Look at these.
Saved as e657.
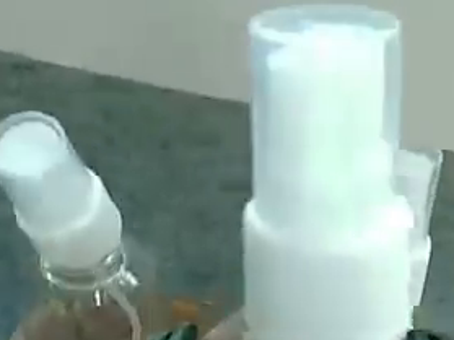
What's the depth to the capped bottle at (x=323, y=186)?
3 inches

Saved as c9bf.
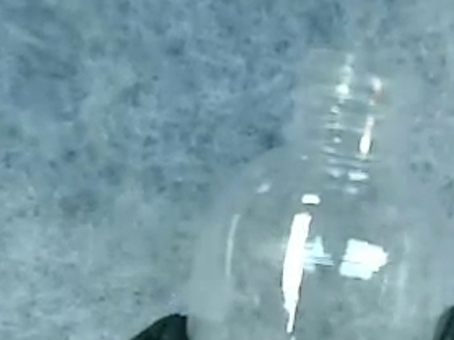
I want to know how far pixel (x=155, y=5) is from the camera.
5 inches

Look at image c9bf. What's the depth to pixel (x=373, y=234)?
5 inches

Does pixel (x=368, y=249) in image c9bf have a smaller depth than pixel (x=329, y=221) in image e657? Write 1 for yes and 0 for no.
0

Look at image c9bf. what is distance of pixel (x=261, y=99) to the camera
5 inches

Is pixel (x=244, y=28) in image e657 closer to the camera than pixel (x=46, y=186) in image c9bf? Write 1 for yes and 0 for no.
0

